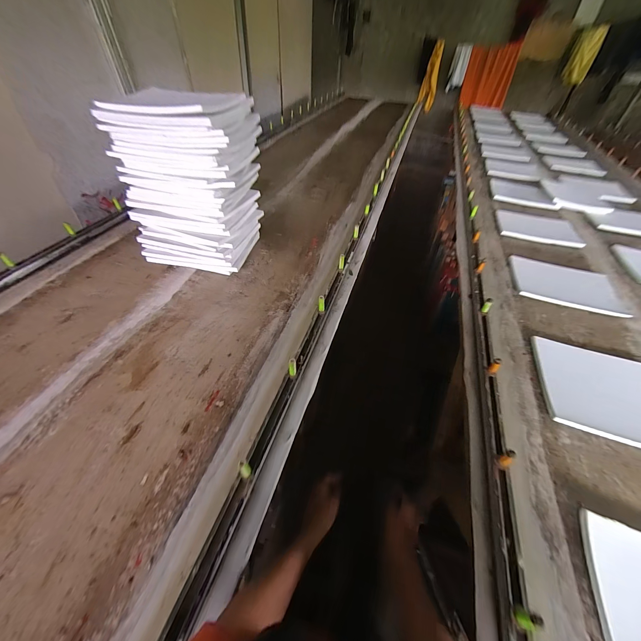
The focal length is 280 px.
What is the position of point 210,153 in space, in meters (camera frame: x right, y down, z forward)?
(-0.238, -0.363, 0.603)

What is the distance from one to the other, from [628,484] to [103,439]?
913 millimetres

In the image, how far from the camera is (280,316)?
712mm

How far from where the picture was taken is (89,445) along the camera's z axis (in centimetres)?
47.9

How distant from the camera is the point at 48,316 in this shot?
675 millimetres

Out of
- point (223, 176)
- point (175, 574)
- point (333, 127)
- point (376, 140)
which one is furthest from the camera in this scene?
point (333, 127)

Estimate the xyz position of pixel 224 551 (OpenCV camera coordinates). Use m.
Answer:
(-0.128, 0.310, 0.372)

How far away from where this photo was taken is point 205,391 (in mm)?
561

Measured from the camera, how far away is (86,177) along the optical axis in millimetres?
1182

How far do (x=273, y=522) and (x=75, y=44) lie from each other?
6.576ft

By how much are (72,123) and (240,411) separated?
1.397 m

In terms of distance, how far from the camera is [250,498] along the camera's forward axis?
43.1 centimetres

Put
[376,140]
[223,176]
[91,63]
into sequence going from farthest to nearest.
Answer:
1. [376,140]
2. [91,63]
3. [223,176]

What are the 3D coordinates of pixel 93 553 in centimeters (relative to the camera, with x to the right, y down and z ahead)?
(-31.3, 32.1, 38.3)

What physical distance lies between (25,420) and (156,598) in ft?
1.308

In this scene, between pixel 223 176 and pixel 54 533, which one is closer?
pixel 54 533

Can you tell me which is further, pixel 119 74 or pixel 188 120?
pixel 119 74

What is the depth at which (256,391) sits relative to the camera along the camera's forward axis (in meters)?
0.563

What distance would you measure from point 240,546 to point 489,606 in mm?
341

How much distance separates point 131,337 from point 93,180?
3.301ft

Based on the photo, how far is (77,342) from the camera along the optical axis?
25.01 inches

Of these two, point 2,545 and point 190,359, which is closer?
point 2,545

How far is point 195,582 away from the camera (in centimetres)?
34.5
